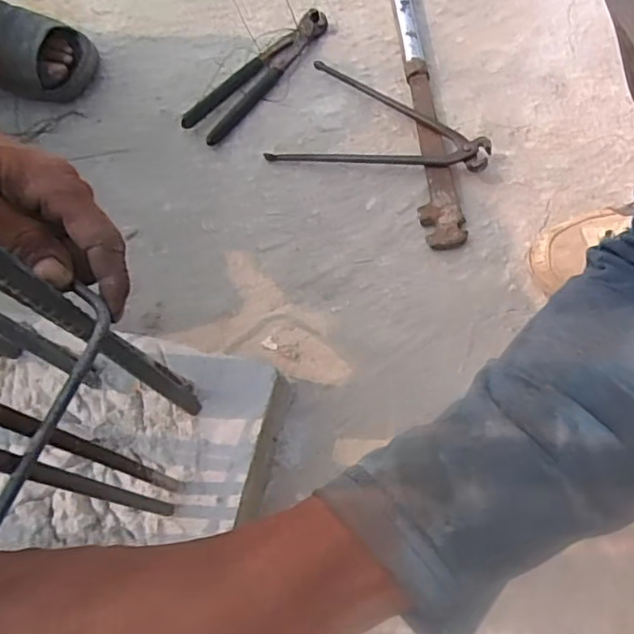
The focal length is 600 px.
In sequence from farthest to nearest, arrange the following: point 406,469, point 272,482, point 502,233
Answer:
1. point 502,233
2. point 272,482
3. point 406,469

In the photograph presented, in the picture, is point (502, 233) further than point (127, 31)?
No

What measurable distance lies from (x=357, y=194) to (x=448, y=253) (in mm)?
123

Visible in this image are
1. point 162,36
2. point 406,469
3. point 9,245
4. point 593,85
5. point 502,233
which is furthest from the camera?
point 162,36

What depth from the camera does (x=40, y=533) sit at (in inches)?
19.77

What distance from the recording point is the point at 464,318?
56.5 cm

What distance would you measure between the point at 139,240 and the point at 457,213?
33.5cm

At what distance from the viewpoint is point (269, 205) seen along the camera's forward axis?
2.176ft

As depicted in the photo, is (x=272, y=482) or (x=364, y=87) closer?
(x=272, y=482)

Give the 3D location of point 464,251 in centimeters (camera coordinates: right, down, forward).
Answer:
(15.1, -6.6, 59.2)

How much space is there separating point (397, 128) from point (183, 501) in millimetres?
446

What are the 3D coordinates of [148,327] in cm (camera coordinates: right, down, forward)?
(-16.1, 0.9, 62.3)

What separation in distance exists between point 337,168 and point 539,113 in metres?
0.240

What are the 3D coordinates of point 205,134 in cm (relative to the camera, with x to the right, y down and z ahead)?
(-12.6, -21.5, 71.7)

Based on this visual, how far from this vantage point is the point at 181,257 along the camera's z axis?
0.653m

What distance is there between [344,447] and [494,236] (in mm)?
258

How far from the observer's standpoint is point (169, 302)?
2.081ft

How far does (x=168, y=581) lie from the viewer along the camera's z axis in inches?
7.51

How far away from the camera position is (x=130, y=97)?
30.21 inches

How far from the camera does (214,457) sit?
1.629 feet

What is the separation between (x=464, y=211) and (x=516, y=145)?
0.356ft

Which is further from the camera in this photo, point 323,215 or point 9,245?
point 323,215

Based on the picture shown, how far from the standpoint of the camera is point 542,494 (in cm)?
21.3
